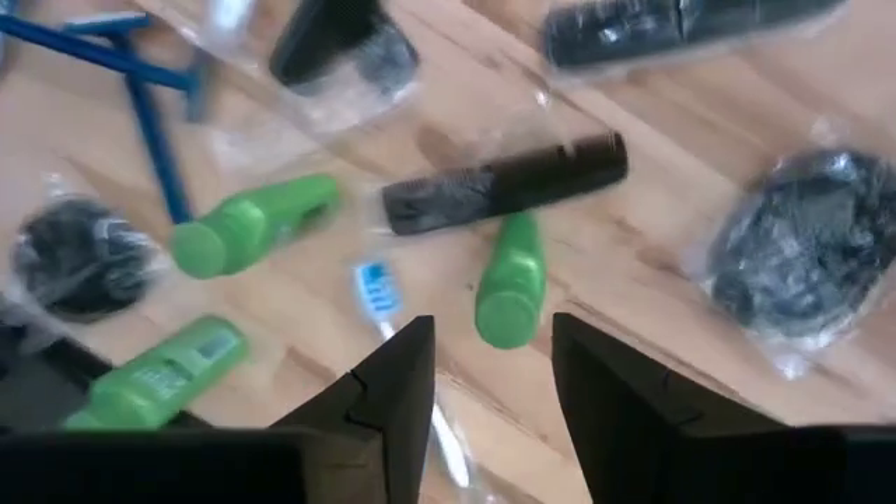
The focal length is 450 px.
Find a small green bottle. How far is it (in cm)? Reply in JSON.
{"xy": [144, 391], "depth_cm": 22.1}
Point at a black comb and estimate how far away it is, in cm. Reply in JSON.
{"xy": [539, 177], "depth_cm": 23.2}
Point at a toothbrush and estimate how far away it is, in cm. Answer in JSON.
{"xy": [374, 286], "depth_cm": 25.6}
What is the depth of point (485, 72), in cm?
22.7
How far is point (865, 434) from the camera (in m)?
0.035
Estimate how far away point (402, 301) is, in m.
0.268
